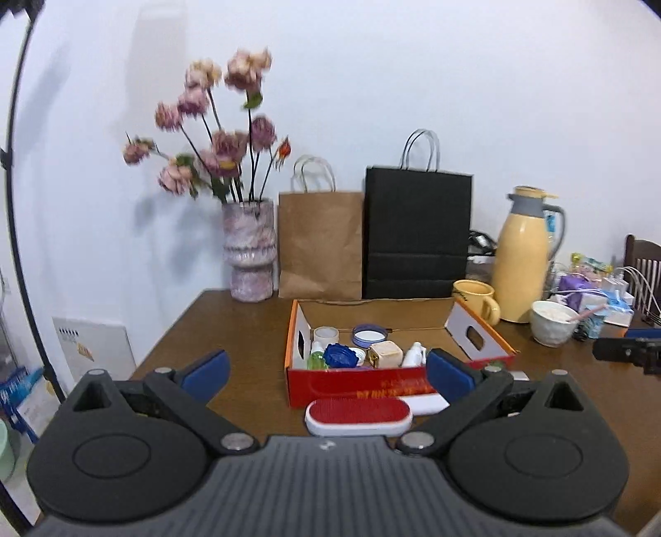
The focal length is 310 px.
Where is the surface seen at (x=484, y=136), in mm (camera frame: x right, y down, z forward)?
(432, -385, 718)

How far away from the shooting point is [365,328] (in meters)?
0.585

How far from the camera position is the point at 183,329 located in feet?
1.915

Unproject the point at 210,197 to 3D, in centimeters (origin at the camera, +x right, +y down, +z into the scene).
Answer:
(-31.8, -20.8, 76.4)

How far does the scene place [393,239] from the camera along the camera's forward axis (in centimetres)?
69.6

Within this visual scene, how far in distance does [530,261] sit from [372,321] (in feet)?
1.248

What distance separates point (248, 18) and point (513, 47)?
0.787 m

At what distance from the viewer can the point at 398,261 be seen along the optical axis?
2.327ft

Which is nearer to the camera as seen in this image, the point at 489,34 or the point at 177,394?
the point at 177,394

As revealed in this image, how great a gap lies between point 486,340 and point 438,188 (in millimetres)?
368

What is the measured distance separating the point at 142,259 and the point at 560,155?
134.8cm

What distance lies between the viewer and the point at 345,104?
0.696m

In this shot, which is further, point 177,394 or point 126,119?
point 126,119

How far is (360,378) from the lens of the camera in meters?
0.367

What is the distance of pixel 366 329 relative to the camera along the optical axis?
585mm

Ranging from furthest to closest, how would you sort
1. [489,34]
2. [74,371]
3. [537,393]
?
[74,371], [489,34], [537,393]

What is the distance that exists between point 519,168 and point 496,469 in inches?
37.08

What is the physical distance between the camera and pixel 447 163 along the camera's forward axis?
743 millimetres

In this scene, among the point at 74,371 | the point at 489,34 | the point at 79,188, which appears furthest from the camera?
the point at 74,371

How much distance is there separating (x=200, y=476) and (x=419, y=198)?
69.8 cm

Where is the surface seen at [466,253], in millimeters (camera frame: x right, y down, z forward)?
(334, -54, 700)

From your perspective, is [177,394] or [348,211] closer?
[177,394]

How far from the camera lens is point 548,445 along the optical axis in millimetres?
47
